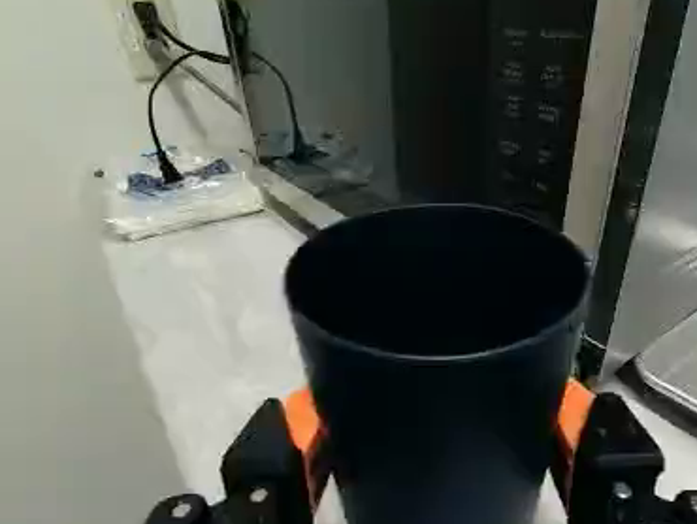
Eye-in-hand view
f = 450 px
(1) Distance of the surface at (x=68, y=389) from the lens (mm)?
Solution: 809
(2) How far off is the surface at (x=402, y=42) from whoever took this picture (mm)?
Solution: 285
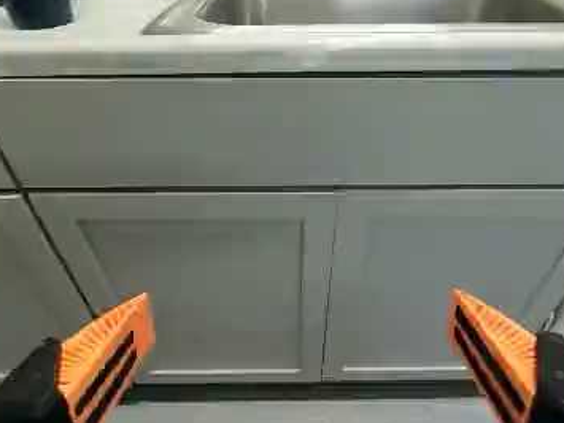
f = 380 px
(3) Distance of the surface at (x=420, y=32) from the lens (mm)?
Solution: 445
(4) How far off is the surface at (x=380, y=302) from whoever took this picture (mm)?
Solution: 661
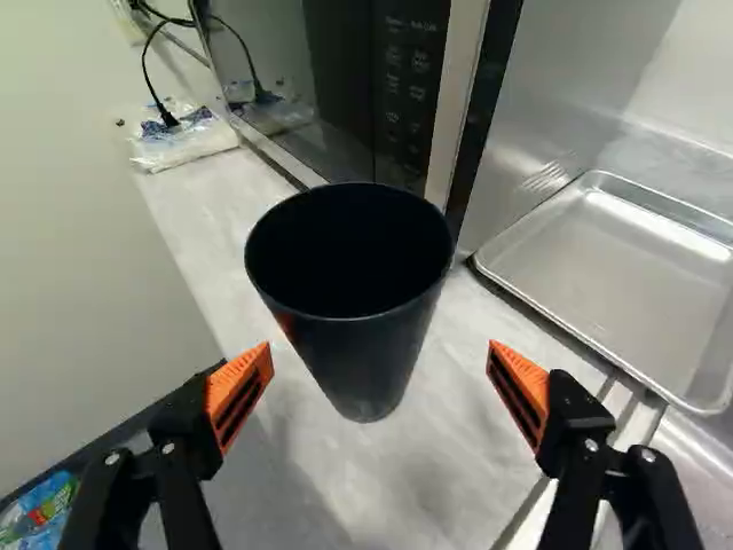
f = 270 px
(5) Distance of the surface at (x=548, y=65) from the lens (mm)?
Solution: 177
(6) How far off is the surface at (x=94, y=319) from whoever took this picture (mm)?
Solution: 722
